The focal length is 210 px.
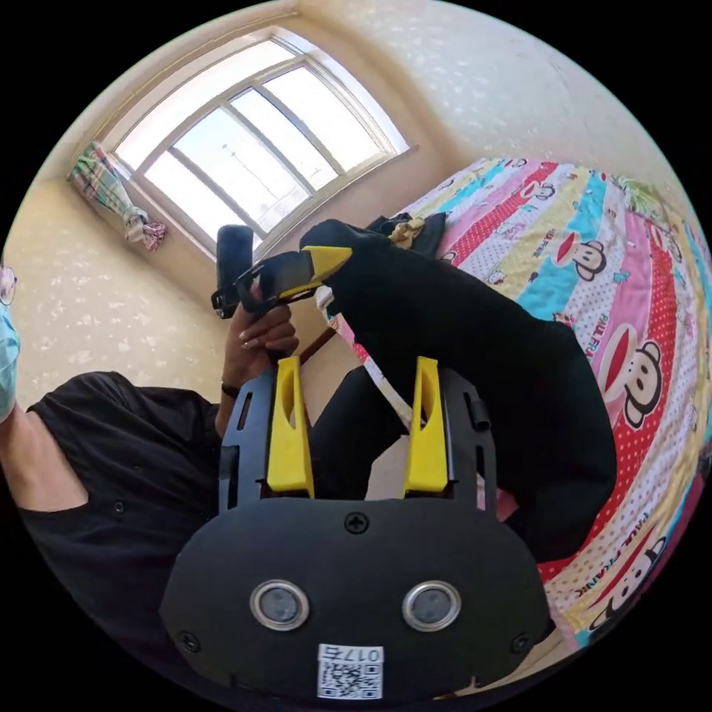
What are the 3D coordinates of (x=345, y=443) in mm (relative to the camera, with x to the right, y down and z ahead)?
(-30, 196, 481)

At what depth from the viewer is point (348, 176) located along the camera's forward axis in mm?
1289

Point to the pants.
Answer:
[482,348]

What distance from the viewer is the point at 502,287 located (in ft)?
1.46

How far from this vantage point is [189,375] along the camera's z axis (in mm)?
850

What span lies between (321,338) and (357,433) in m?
1.49

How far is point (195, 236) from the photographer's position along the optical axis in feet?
3.74

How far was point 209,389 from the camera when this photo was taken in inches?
36.43

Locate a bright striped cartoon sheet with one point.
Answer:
[593, 245]

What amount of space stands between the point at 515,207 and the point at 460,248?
36.4 centimetres

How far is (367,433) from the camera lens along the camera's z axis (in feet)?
1.64

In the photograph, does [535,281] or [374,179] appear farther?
[374,179]

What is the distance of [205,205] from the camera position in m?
1.08

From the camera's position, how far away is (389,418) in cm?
52.2

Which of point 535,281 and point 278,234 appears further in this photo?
point 278,234

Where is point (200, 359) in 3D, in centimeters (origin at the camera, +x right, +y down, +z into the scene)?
(-90.5, -2.1, 99.6)

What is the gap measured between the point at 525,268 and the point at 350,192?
57.00 inches

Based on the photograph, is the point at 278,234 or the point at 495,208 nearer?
the point at 495,208

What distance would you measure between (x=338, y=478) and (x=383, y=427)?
16.9cm
